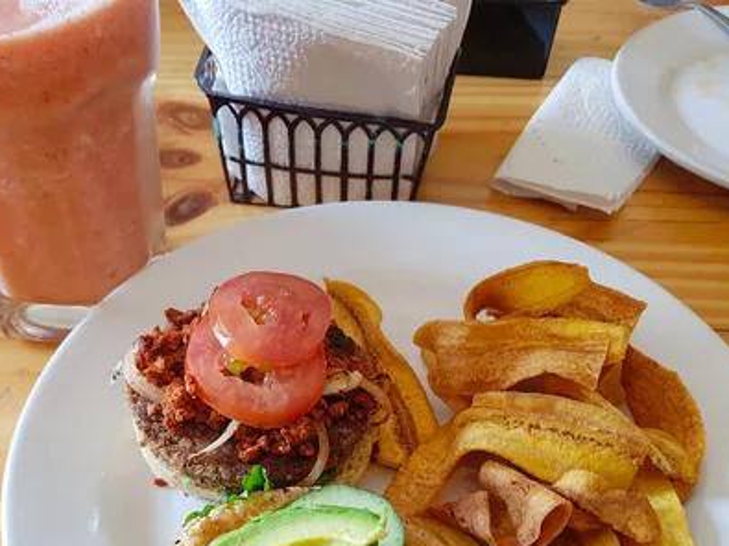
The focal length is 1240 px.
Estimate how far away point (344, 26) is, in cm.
51.4
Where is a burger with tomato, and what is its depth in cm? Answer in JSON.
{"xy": [253, 390], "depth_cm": 45.0}
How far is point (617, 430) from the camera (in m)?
0.453
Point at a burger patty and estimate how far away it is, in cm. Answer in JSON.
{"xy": [248, 443], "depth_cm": 45.7}
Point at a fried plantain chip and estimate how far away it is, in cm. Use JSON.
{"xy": [523, 445], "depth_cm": 45.6}
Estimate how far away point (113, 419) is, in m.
0.494
